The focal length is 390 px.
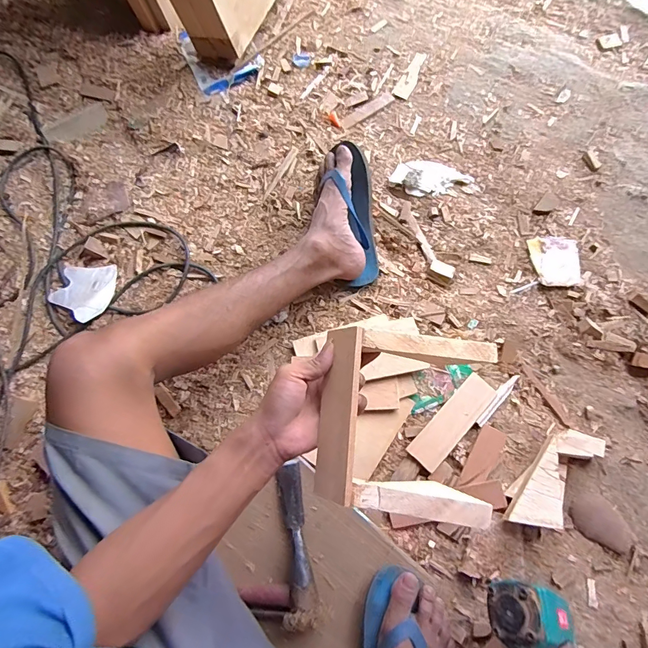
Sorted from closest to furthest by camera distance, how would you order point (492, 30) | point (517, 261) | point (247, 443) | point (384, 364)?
point (247, 443)
point (384, 364)
point (517, 261)
point (492, 30)

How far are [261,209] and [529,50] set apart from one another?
66.6 centimetres

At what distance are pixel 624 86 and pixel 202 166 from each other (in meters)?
0.868

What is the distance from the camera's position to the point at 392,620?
1.563 ft

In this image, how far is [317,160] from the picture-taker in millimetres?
790

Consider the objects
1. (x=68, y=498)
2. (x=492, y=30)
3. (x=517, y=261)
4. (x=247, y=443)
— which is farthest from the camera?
(x=492, y=30)

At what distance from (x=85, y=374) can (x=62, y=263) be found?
432 millimetres

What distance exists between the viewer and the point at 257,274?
0.587 metres

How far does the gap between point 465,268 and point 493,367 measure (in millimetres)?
187

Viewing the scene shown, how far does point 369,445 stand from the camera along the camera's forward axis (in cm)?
59.5

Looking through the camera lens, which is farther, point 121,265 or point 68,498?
point 121,265

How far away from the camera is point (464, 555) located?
55.0 centimetres

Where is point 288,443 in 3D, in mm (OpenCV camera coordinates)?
(-34, 114, 375)

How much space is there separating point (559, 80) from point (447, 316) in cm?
57.2

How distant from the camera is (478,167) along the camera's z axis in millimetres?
773

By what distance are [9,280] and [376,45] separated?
0.906m

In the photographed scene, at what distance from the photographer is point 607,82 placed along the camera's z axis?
31.52 inches

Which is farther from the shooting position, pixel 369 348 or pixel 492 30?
pixel 492 30

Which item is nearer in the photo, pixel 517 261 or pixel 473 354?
pixel 473 354

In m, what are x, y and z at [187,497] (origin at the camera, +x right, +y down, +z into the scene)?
(-0.124, 0.157, 0.357)

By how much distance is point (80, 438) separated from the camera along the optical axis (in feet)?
1.429

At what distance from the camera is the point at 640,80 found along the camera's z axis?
80.6 centimetres

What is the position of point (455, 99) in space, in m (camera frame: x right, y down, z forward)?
(0.273, -0.467, 0.819)
